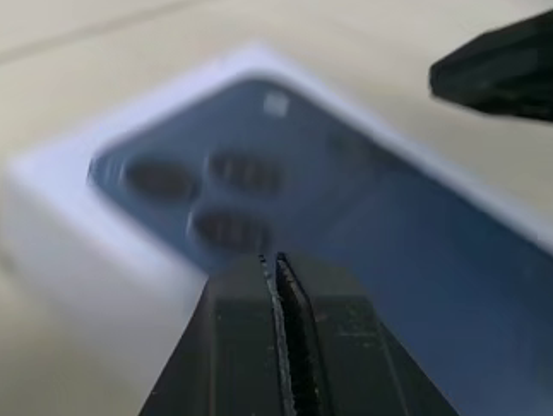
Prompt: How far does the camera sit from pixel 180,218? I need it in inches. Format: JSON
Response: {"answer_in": 5.3}

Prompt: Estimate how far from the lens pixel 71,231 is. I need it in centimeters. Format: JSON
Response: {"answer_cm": 13.4}

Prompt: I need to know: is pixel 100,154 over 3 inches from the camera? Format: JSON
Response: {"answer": true}

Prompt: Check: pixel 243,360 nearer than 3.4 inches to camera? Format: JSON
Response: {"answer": true}

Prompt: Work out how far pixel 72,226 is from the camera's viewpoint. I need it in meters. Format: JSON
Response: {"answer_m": 0.133}

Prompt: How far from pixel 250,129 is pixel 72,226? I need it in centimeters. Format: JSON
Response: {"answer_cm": 5.4}

